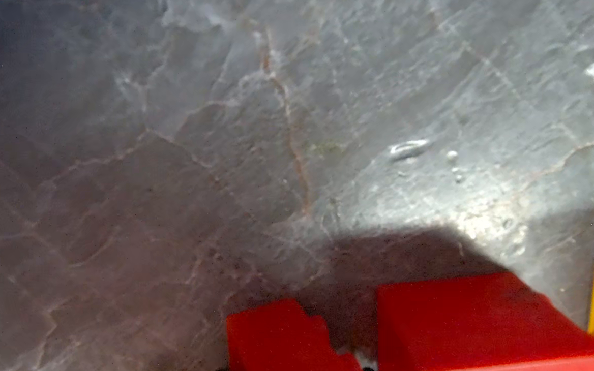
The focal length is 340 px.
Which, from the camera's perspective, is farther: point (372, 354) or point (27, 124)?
point (372, 354)

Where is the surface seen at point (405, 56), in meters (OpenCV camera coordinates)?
(0.025, -0.028, 0.081)

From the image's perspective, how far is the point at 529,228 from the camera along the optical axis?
9.4 centimetres

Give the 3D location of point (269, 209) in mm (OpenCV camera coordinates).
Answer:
(-7, 6, 89)

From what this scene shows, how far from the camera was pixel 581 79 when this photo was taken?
0.09 m

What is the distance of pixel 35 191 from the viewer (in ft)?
0.28

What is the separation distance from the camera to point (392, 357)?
84mm

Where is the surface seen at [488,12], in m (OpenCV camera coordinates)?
(0.044, -0.037, 0.080)

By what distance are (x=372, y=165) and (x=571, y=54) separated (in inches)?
2.08

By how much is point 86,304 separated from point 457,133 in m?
0.11

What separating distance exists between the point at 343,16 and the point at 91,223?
79 mm

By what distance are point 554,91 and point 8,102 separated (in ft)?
0.43

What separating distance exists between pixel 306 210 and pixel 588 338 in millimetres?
66

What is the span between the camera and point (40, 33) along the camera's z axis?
0.251 feet

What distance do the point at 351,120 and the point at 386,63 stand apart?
0.048 feet

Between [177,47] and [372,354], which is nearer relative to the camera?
[177,47]

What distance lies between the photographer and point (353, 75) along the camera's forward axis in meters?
0.08

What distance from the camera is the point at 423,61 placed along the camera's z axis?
82 mm

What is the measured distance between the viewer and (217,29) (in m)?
0.08

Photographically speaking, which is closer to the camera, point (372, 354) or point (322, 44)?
point (322, 44)

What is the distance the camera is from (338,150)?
8.6 cm
